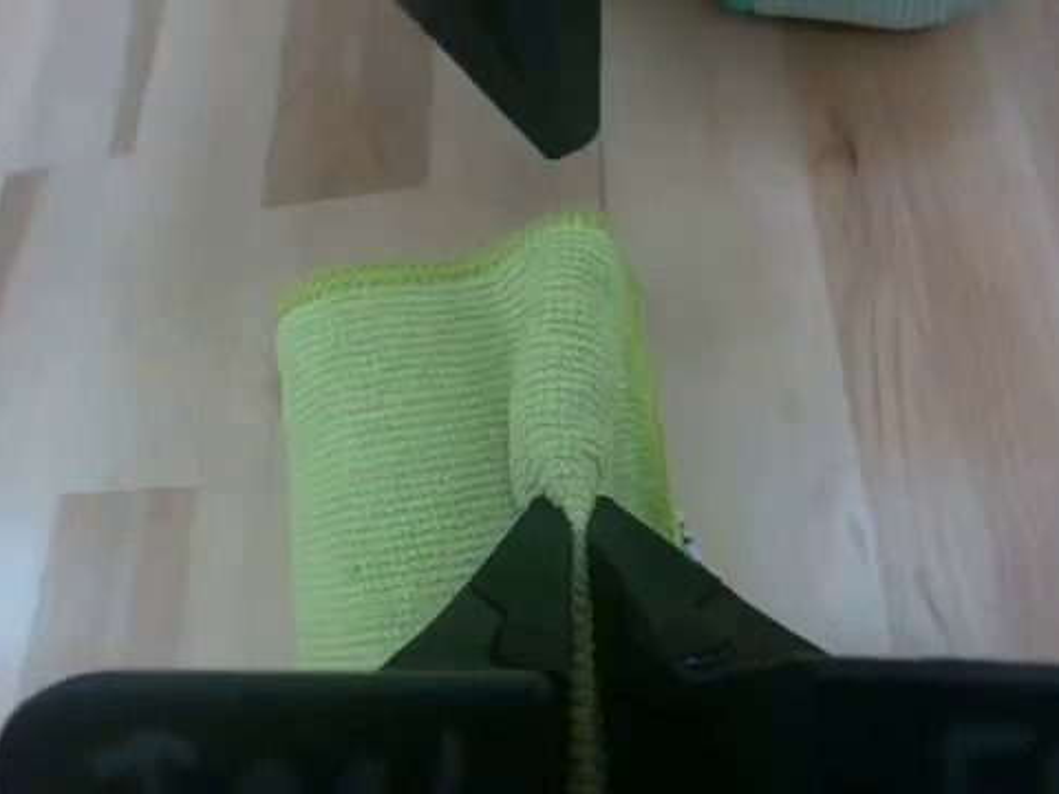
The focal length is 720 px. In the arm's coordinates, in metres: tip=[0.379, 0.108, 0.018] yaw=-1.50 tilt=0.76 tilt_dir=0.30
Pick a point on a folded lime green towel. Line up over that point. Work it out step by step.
Folded lime green towel: pixel (444, 442)
Where the gripper would land: (583, 556)
Gap right in the image ~ -0.021 m
Gap up in the image ~ 0.017 m
Image right, in the arm's axes = (cos(yaw), sin(yaw)) = (cos(-1.50), sin(-1.50)) = (0.071, -0.997)
Image up, in the arm's axes = (-sin(yaw), cos(yaw)) = (0.997, 0.071)
Move = gap right * image right + gap up * image up = -0.021 * (0.071, -0.997) + 0.017 * (0.997, 0.071) = (0.015, 0.022) m
New position = tip + move = (0.379, 0.108) + (0.015, 0.022) = (0.394, 0.130) m
Length of the move = sqrt(0.015**2 + 0.022**2) = 0.027 m
Already lined up (within 0.02 m)? 0.027 >= 0.02, so no
